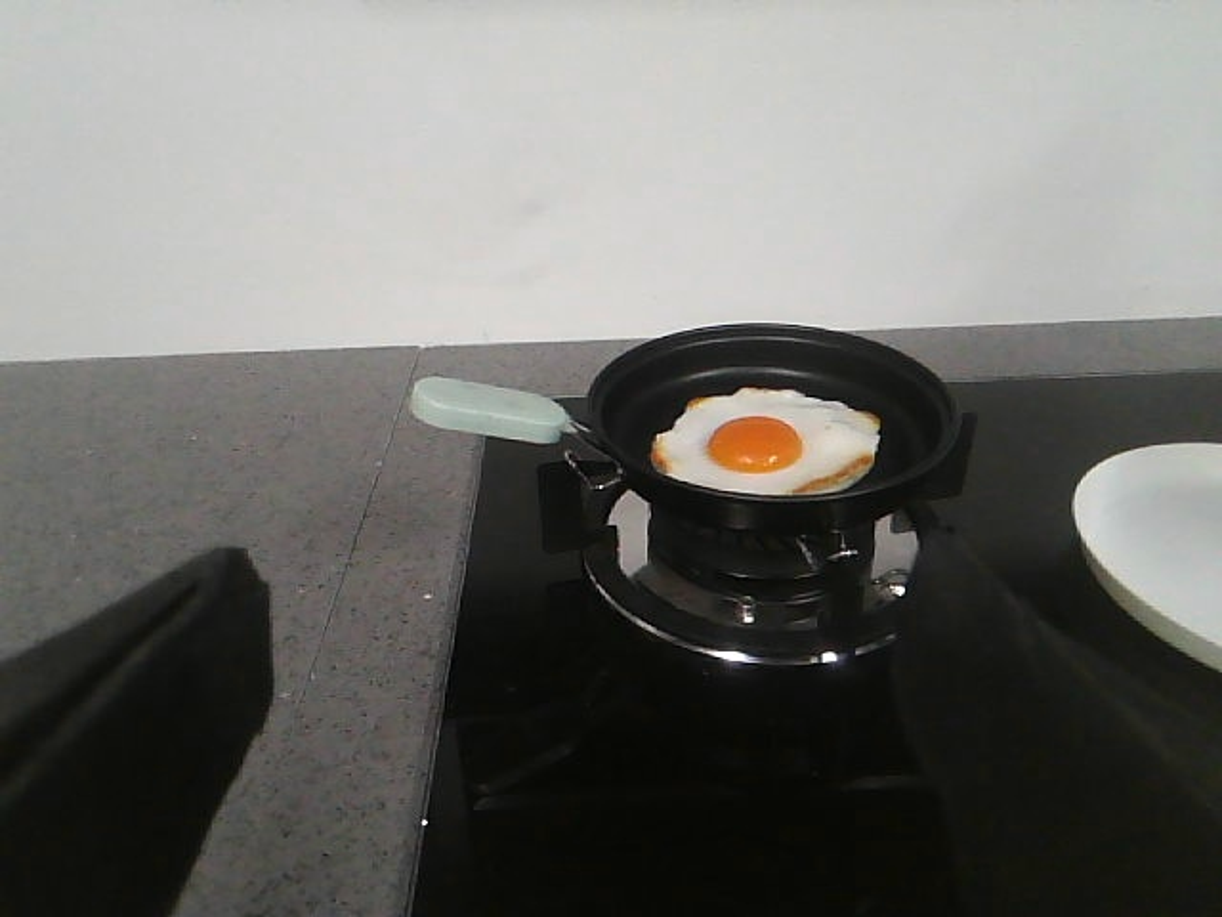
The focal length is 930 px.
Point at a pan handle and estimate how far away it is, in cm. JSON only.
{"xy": [487, 407], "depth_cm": 37.8}
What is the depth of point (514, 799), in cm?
34.5
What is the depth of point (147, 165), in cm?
63.5
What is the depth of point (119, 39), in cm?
59.5
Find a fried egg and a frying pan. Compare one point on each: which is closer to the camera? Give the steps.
Fried egg: pixel (766, 444), depth ≈ 41.5 cm
Frying pan: pixel (640, 415), depth ≈ 46.7 cm
Depths: 41.5 < 46.7
Closer to the camera: fried egg
